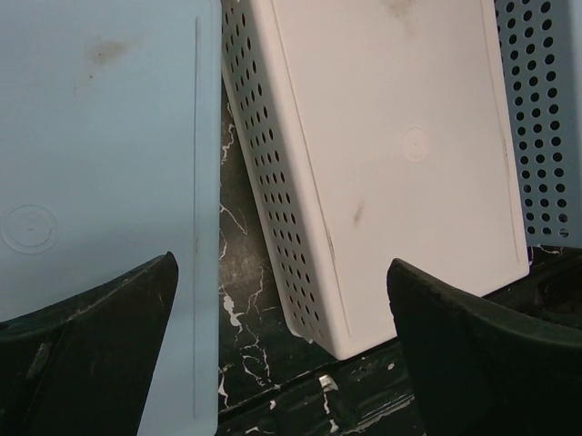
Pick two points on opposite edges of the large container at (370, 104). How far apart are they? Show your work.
Real span ~ 21.0 cm
Opposite edges: (251, 183), (512, 148)
Span in the image = sqrt((512 - 251)**2 + (183 - 148)**2) = 263 px
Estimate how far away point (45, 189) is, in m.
0.177
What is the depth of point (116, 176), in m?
0.187
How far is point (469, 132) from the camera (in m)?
0.265
